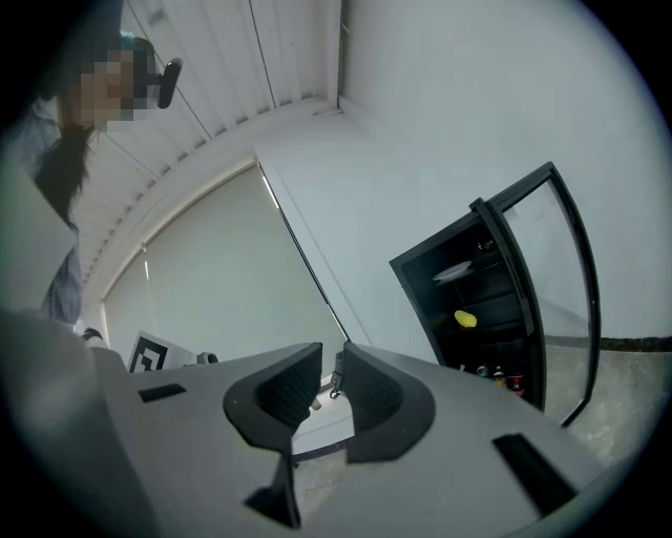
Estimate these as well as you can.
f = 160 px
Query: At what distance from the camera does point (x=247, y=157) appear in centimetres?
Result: 132.9 cm.
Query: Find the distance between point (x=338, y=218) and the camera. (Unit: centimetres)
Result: 107.7 cm.
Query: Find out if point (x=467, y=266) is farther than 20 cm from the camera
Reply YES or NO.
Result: YES.
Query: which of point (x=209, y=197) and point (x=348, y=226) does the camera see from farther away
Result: Point (x=209, y=197).
